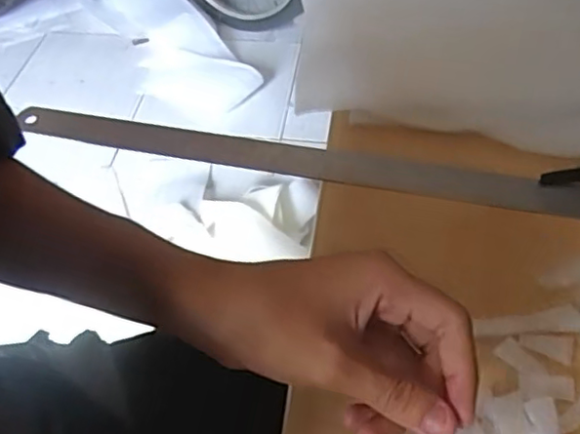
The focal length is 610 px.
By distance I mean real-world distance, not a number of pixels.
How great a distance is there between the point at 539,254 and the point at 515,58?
0.507 feet

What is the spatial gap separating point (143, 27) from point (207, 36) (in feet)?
0.693

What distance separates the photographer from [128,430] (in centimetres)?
48.6

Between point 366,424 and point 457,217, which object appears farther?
point 457,217

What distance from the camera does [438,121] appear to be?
0.445m

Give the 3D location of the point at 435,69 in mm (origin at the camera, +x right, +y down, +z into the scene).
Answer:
(112, -114, 458)

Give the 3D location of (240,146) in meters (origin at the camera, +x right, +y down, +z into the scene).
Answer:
(-0.037, -0.054, 0.456)

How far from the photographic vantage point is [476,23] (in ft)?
1.565

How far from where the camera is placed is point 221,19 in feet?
5.946

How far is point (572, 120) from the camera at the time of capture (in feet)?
1.413

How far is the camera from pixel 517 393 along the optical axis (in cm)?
33.2

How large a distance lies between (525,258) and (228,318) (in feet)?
0.687

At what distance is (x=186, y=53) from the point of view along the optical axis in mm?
1684

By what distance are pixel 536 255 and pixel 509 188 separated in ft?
0.179

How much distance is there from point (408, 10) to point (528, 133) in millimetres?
154

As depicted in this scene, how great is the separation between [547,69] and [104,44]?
5.276 ft

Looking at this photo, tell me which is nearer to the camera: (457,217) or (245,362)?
(245,362)

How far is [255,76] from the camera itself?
1.582m

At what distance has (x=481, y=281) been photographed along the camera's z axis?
38.4cm

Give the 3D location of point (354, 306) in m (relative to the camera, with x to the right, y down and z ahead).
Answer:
(0.028, 0.038, 0.276)
